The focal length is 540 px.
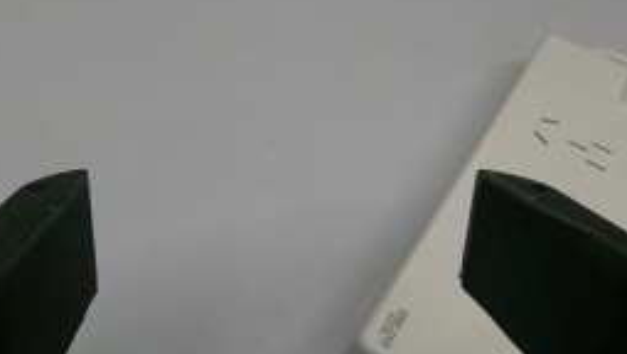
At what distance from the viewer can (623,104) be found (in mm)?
262

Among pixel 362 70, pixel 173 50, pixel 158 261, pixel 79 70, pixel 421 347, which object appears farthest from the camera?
pixel 362 70

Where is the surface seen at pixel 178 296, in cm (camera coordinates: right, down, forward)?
(-4.8, 4.2, 18.4)

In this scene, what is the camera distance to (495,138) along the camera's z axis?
0.764ft

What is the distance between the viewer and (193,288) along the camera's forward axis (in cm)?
18.7

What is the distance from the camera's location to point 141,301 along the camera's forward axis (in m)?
0.179

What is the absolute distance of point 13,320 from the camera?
0.067 m

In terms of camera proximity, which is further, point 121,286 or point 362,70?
point 362,70

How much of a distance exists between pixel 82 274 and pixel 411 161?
0.183 meters

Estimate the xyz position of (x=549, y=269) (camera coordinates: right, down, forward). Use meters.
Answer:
(0.037, 0.015, 0.090)

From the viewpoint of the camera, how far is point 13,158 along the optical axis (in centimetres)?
20.4

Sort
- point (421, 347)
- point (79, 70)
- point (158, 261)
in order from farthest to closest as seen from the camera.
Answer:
point (79, 70), point (158, 261), point (421, 347)

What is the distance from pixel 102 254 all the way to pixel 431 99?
0.179 m

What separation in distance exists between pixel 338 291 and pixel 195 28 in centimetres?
16.1

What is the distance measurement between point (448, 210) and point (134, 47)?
0.552 ft

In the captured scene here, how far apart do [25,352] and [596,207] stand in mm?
210

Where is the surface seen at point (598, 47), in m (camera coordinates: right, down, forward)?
(0.164, -0.075, 0.336)

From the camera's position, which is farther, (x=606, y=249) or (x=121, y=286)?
(x=121, y=286)

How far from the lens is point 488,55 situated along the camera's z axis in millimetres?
314

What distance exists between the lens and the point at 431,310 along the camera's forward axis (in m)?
0.175

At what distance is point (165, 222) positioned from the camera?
0.661 feet

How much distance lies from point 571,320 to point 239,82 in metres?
0.202
